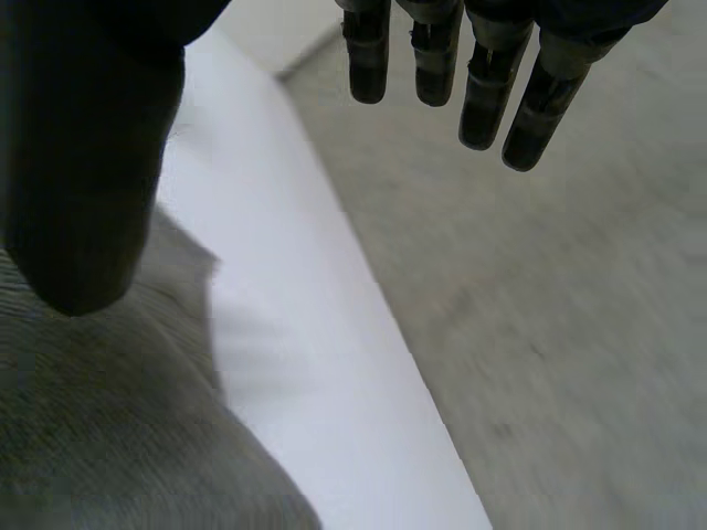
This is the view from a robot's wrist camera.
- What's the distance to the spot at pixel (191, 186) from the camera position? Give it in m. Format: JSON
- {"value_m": 0.402}
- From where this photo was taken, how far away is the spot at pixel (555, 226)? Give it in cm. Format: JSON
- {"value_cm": 61.5}
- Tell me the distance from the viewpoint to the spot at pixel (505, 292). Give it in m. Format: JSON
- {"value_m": 0.630}
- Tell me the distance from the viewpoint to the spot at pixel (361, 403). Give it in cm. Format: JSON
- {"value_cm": 45.4}
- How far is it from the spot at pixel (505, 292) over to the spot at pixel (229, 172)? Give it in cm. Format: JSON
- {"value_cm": 41.4}
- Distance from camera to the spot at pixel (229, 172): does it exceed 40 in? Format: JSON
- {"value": false}
